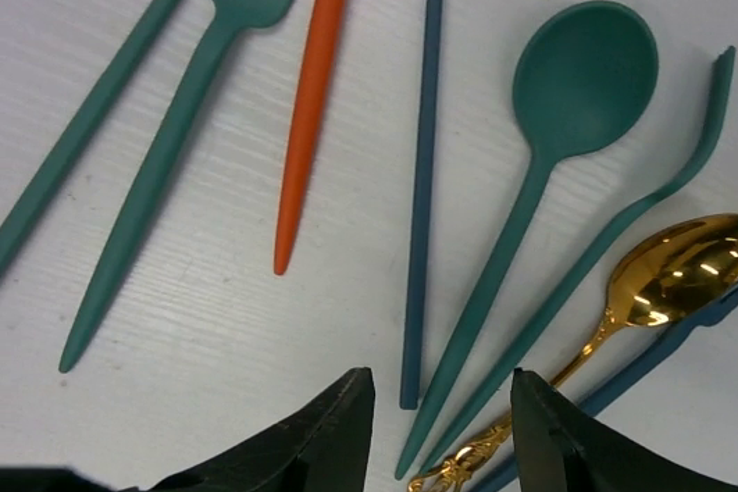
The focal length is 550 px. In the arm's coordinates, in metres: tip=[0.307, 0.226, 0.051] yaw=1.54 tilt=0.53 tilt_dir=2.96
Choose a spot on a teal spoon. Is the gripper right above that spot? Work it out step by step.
Teal spoon: at (583, 77)
Spot straight below the gripper: (429, 321)
Error right in the image ≈ 0.045 m
Error up in the image ≈ 0.079 m
Image right, in the arm's axes = (cos(yaw), sin(yaw)) = (cos(1.54), sin(1.54)) = (0.031, 1.000)
Image up, in the arm's axes = (-sin(yaw), cos(yaw)) = (-1.000, 0.031)
Move = error right × image right + error up × image up = 0.045 × (0.031, 1.000) + 0.079 × (-1.000, 0.031) = (-0.078, 0.047) m
Goal = tip + move = (0.307, 0.226) + (-0.078, 0.047) = (0.229, 0.273) m
Distance to move = √((-0.078)² + 0.047²) = 0.091 m
Lined up (within 0.02 m)? 0.091 ≥ 0.02, so no
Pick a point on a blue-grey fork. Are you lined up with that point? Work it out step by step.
Blue-grey fork: at (673, 341)
Spot straight below the gripper: (429, 321)
Error right in the image ≈ 0.088 m
Error up in the image ≈ -0.008 m
Image right, in the arm's axes = (cos(yaw), sin(yaw)) = (cos(1.54), sin(1.54)) = (0.031, 1.000)
Image up, in the arm's axes = (-sin(yaw), cos(yaw)) = (-1.000, 0.031)
Move = error right × image right + error up × image up = 0.088 × (0.031, 1.000) + (-0.008) × (-1.000, 0.031) = (0.011, 0.088) m
Goal = tip + move = (0.307, 0.226) + (0.011, 0.088) = (0.318, 0.314) m
Distance to move = √(0.011² + 0.088²) = 0.089 m
Lined up (within 0.02 m)? 0.089 ≥ 0.02, so no
